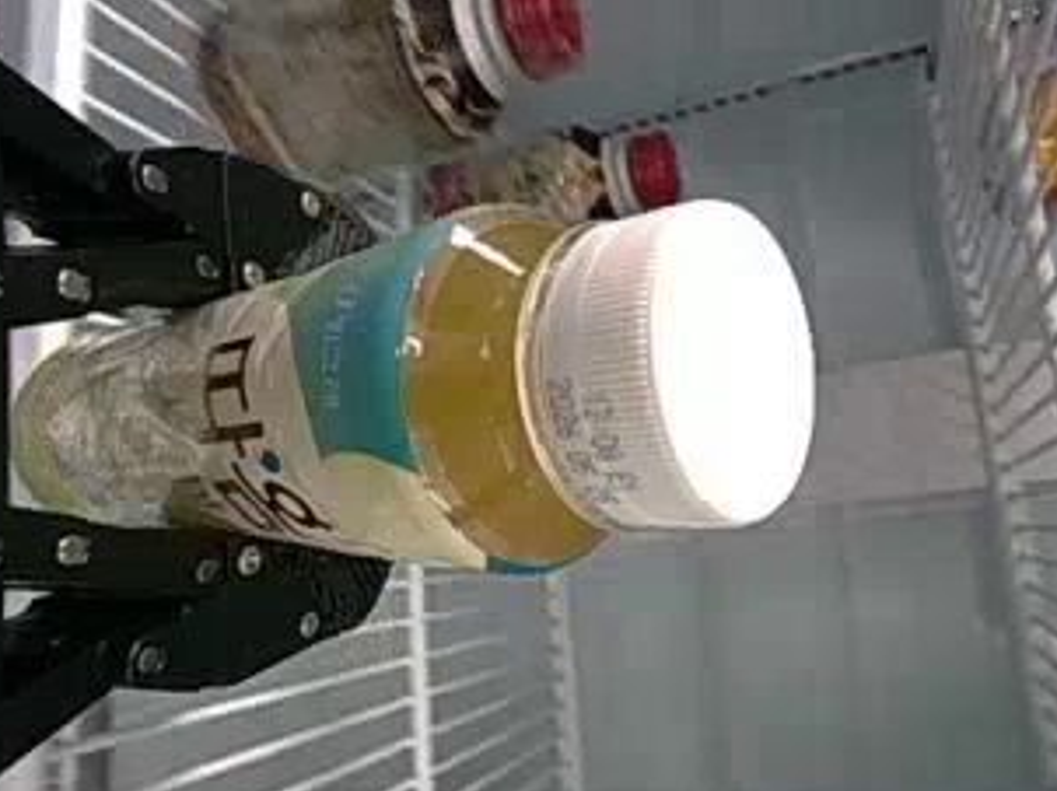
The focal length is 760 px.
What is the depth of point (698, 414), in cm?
8.5
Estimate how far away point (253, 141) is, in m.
0.27
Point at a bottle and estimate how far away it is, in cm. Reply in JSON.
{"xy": [488, 397], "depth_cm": 9.3}
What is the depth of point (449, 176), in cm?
37.9
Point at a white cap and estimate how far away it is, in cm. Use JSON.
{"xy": [666, 358], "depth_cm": 8.2}
